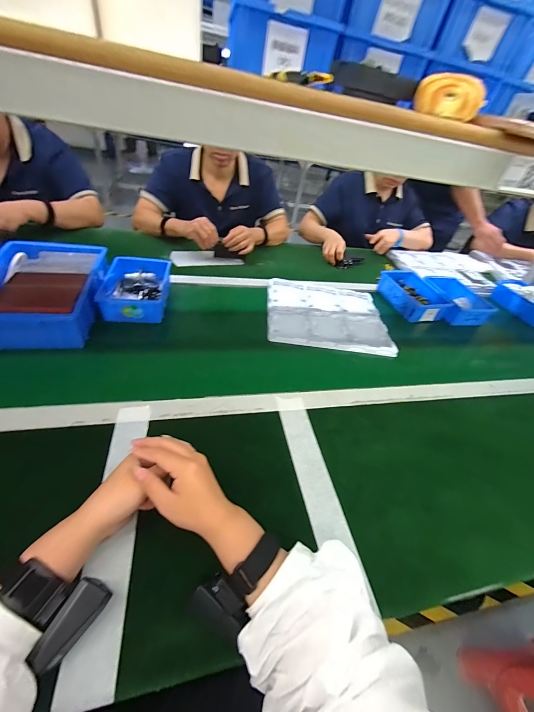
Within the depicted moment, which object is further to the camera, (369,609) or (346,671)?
(369,609)

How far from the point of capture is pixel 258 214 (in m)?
1.162

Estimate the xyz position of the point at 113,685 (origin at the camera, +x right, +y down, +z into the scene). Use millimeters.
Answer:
(-142, 306, 268)

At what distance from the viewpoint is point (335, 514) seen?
41.1cm

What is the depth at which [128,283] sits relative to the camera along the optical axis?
725mm

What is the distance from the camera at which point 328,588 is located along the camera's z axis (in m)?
0.291

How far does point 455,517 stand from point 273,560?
29.2 centimetres

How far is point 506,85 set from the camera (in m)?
0.434

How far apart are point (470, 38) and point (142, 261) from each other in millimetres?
714

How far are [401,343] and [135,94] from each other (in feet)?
3.157

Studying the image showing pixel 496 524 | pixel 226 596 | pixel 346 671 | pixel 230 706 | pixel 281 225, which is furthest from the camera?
pixel 281 225

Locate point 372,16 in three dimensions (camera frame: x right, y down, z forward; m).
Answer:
(0.131, -0.421, 0.357)

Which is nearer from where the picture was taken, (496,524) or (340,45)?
(340,45)

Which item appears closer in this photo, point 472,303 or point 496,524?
point 496,524

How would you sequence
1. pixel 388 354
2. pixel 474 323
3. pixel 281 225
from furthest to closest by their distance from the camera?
1. pixel 281 225
2. pixel 474 323
3. pixel 388 354

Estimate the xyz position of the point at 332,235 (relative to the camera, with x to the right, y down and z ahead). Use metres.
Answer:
(0.236, -0.438, 1.048)

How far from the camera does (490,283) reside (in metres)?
1.067

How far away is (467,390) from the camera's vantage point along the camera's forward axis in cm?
65.7

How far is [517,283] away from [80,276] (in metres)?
1.383

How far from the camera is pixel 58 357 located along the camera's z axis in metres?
0.585

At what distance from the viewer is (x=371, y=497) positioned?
0.437 metres

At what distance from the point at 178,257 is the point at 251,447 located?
0.690m

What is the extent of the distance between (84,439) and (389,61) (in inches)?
29.23
